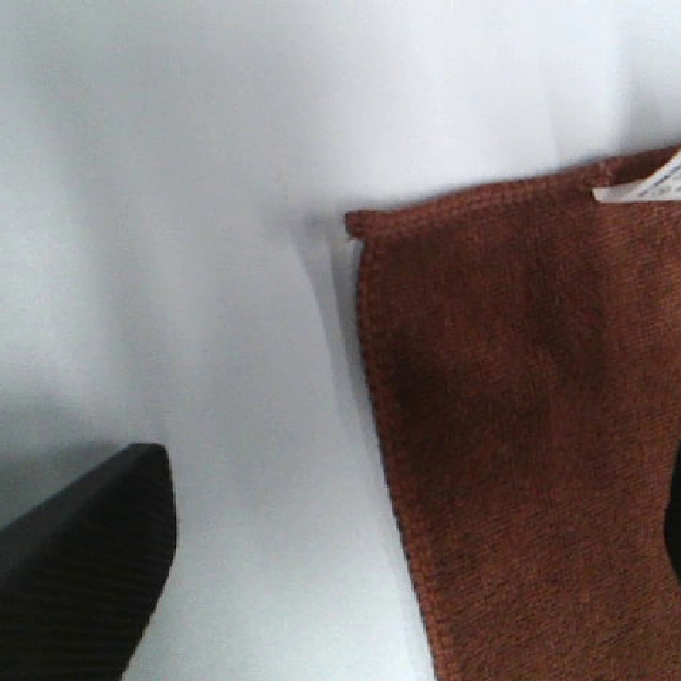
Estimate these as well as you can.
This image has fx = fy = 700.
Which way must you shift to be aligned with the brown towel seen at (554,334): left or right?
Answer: Right.
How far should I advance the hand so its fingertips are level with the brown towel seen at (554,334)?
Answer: About 4.7 cm.
